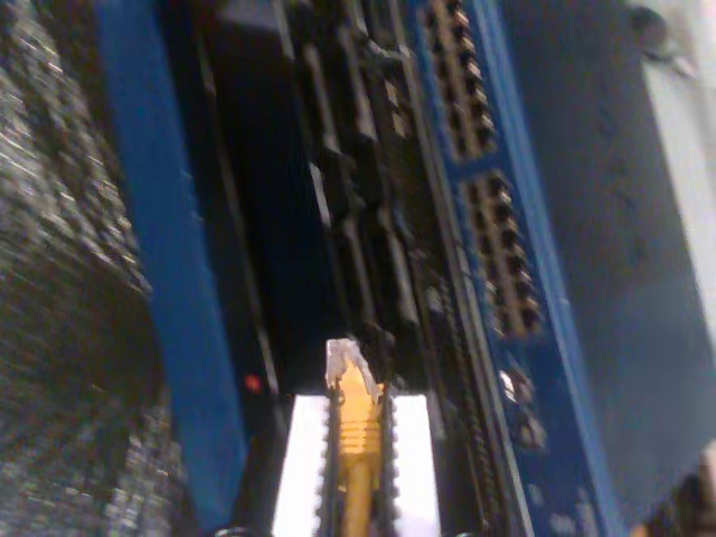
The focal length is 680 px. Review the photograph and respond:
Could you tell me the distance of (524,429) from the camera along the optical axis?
35.3cm

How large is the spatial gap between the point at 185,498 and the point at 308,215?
190 millimetres

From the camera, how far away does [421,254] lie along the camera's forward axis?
37.4cm

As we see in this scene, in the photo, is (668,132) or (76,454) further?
(668,132)

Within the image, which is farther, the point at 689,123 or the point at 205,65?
the point at 689,123

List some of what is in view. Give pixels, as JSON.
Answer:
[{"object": "cable", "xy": [356, 420]}]

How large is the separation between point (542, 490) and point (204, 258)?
0.291 m

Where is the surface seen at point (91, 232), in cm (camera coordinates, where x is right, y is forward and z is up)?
(-16.4, 40.9, 2.0)

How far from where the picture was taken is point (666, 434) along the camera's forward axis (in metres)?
0.399

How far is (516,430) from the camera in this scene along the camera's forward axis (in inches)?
14.01

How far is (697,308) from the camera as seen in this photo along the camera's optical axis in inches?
18.85

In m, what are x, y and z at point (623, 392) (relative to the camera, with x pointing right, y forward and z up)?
(0.140, 0.373, -0.068)

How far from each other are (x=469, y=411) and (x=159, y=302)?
0.802ft

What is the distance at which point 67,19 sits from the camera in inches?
16.53

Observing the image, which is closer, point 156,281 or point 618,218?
point 618,218

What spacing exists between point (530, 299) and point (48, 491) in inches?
10.72

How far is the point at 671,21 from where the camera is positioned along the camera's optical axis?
0.732m

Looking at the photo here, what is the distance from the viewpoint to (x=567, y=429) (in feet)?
1.110
